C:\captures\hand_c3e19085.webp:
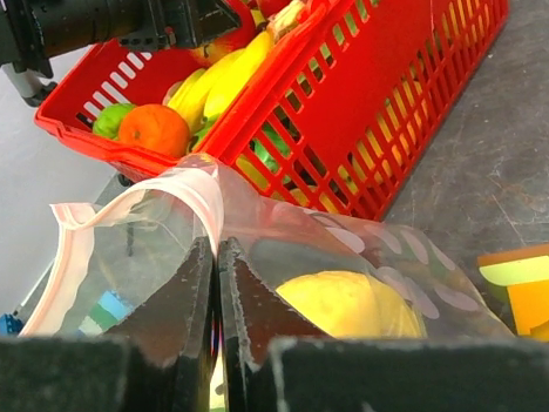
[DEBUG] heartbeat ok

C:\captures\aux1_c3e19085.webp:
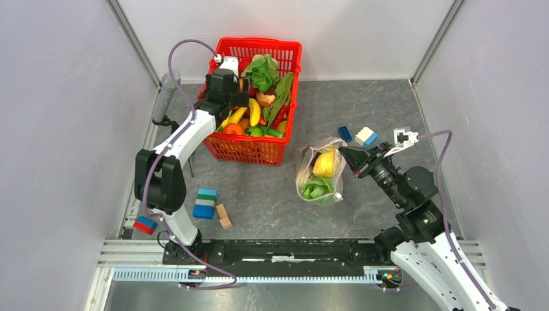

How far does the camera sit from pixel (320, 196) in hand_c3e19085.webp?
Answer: 429 millimetres
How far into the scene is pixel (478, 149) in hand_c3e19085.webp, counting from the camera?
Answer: 514 millimetres
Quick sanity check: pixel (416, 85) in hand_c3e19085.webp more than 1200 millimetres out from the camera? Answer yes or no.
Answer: No
